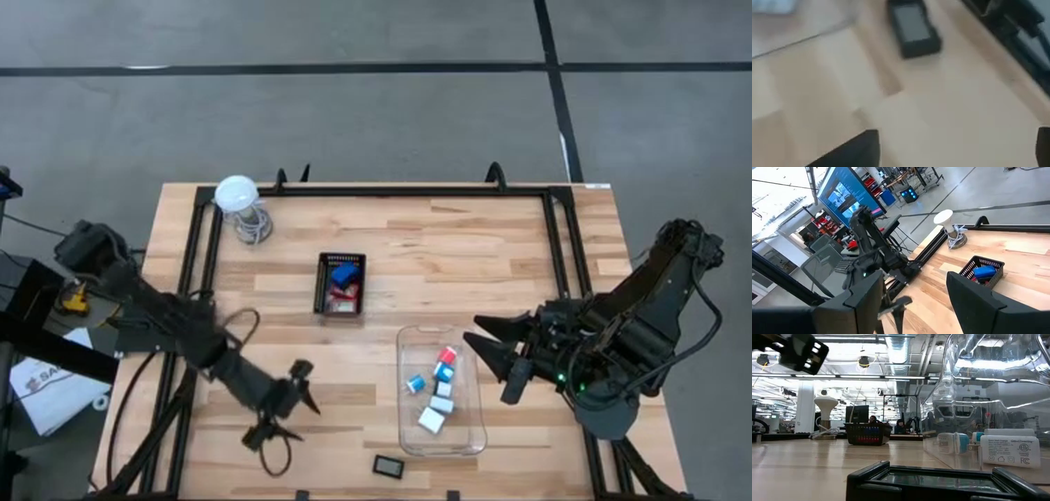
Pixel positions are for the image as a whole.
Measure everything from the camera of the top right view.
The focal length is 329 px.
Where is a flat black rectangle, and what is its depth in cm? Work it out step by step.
Pixel: (913, 25)
Endpoints: (892, 32), (929, 19)
Apparent size = sqrt((929 - 892)^2 + (32 - 19)^2) = 39 px
Physical size ≈ 3.6 cm
Depth = focal length * physical size / apparent size = 329 * 3.6 / 39 = 30.4 cm
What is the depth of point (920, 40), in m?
0.291
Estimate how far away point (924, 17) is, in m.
0.308
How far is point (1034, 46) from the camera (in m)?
0.310
